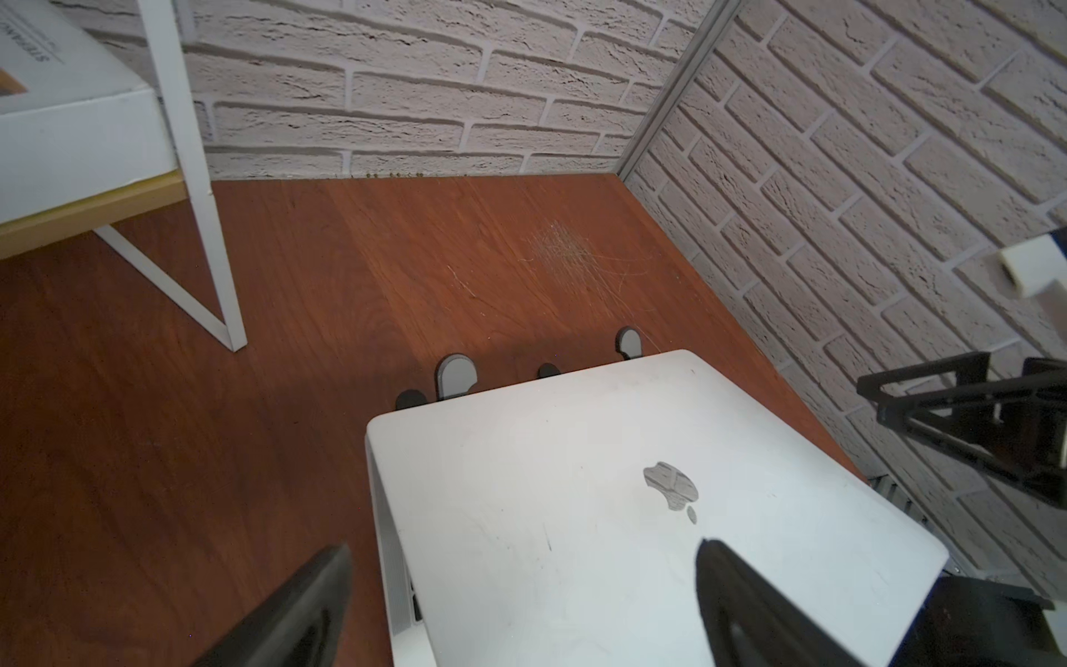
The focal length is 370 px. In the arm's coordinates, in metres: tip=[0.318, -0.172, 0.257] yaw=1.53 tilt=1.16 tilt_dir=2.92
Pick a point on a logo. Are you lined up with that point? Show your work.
Logo: at (664, 478)
Spot straight below the gripper: (455, 592)
Offset right in the image ≈ 0.124 m
Offset up in the image ≈ 0.060 m
Image right, in the arm's axes = (cos(yaw), sin(yaw)) = (cos(1.53), sin(1.53)) = (0.041, 0.999)
Image up, in the arm's axes = (-sin(yaw), cos(yaw)) = (-0.999, 0.041)
Move = offset right × image right + offset up × image up = 0.124 × (0.041, 0.999) + 0.060 × (-0.999, 0.041) = (-0.055, 0.126) m
Goal = tip + move = (0.318, -0.172) + (-0.055, 0.126) = (0.263, -0.046) m
Length of the move = √((-0.055)² + 0.126²) = 0.137 m
Lined up (within 0.02 m)? 0.137 ≥ 0.02, so no
